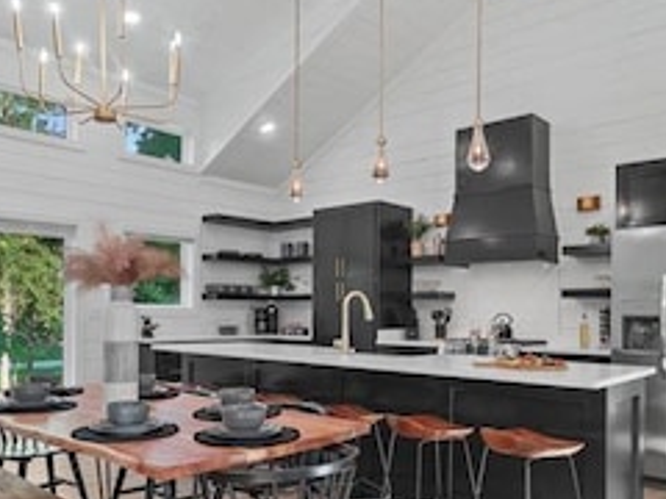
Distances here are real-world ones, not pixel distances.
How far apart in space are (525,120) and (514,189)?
0.58m

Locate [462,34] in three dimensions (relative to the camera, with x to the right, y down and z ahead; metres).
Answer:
(1.26, -2.04, 6.85)

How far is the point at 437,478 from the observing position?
3727mm

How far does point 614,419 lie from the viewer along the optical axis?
322cm

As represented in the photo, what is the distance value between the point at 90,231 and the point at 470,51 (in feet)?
13.2

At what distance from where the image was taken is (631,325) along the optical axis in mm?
4931

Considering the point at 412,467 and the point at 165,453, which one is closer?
the point at 165,453

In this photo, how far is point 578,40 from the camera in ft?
19.8

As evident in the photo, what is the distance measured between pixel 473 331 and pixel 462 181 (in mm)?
1380

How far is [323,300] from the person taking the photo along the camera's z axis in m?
7.16

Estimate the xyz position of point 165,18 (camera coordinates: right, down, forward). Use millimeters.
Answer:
(-1474, -1999, 6234)

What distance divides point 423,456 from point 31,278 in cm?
424

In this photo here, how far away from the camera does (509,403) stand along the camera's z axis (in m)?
3.45

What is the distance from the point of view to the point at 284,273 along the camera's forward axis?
8.13 metres

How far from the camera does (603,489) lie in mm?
3095

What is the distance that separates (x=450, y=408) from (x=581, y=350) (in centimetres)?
222

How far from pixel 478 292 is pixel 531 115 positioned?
1.66m

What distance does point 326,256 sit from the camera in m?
7.17

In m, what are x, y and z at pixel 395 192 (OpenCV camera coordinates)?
(0.65, -0.55, 7.18)
